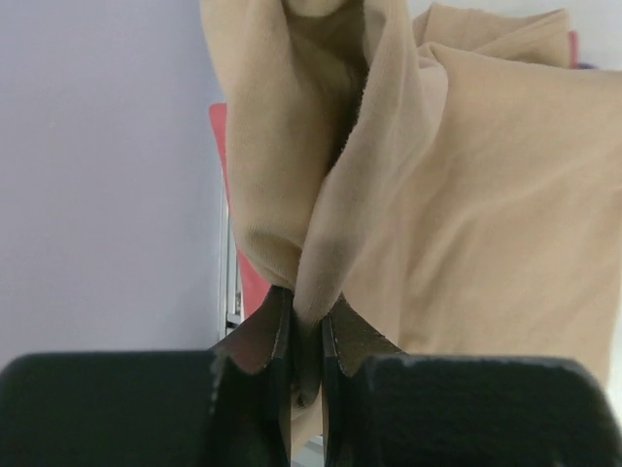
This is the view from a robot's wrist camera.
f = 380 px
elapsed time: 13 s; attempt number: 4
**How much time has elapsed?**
13 s

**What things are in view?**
Tan fabric, some red material, a pale grey surface and a dark gripper.

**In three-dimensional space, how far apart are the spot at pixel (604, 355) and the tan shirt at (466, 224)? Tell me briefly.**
The distance from the spot at pixel (604, 355) to the tan shirt at (466, 224) is 12.1 centimeters.

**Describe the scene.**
A dark two-fingered gripper is pinching a piece of tan fabric, which bunches up between its fingers. More tan fabric spreads out to the right, with a bit of red material showing behind it. The left side is a plain pale grey surface.

